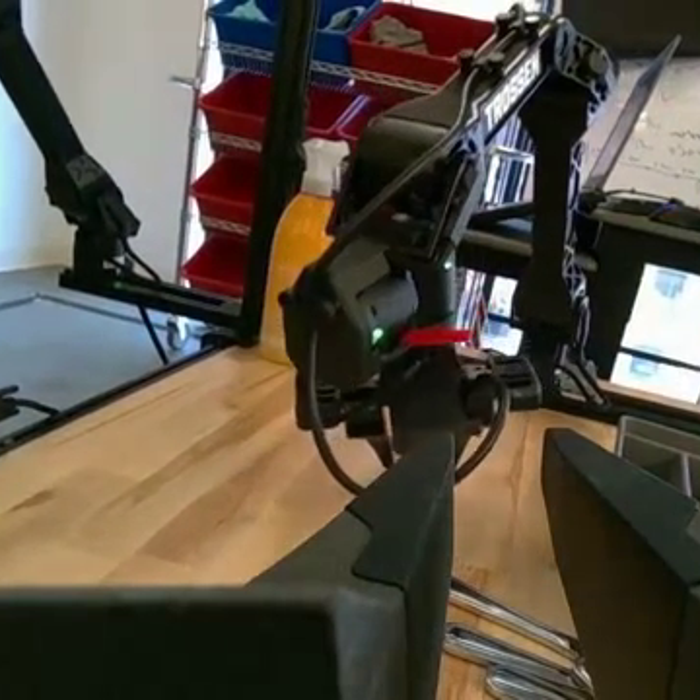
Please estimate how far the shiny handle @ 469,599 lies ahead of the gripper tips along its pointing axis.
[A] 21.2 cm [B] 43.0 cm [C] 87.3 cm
[A] 21.2 cm
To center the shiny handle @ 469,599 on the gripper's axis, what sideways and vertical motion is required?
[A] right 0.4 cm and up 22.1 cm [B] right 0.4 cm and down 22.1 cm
[B] right 0.4 cm and down 22.1 cm
